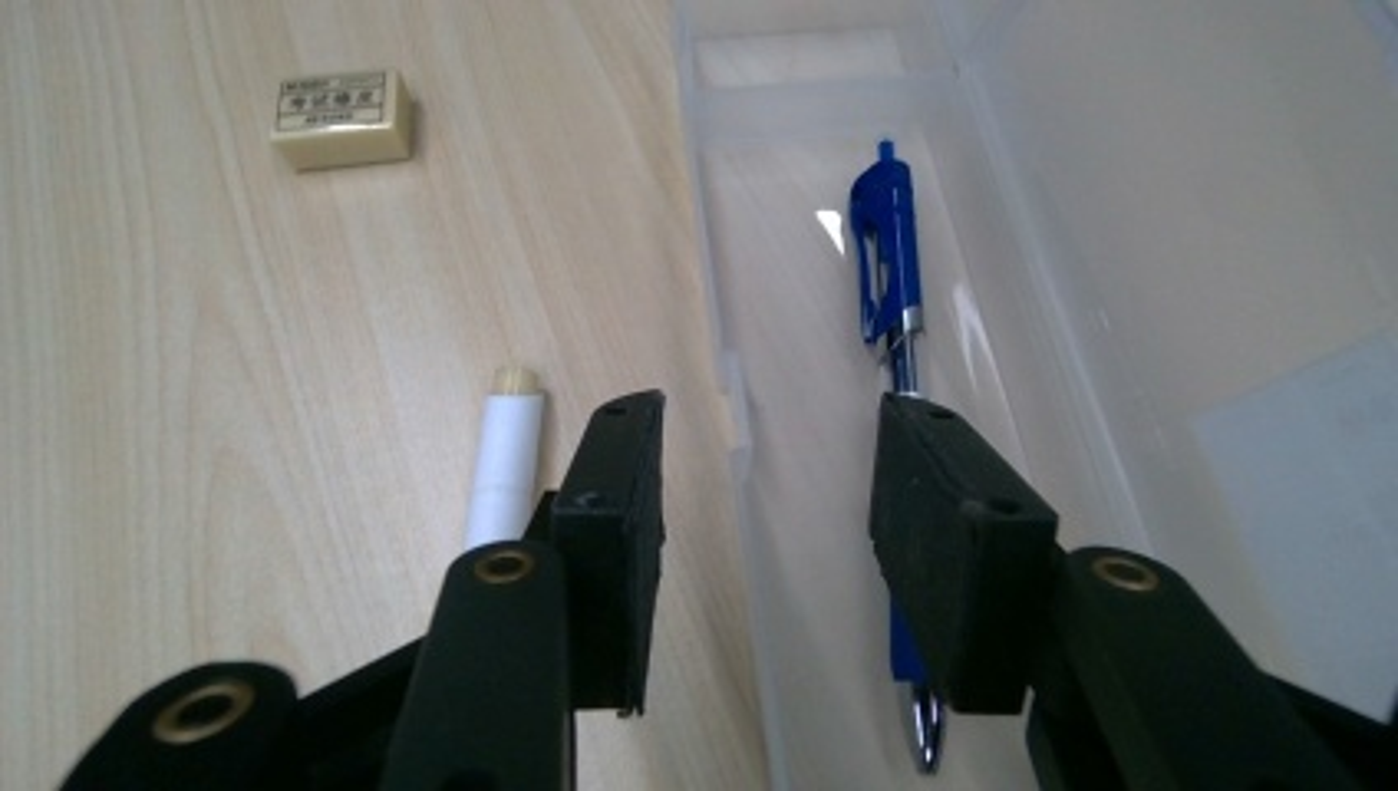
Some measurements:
[request] how wide the eraser located at [341, 123] is? Report lengths in inches. Round it.
[reply] Approx. 1 inch.
[request] Report the depth value at the slim white pen located at [506, 456]. Report lengths in inches. Round it.
[reply] Approx. 6 inches.
[request] Report the depth value at the blue ballpoint pen located at [881, 192]. Report lengths in inches. Round it.
[reply] Approx. 7 inches.
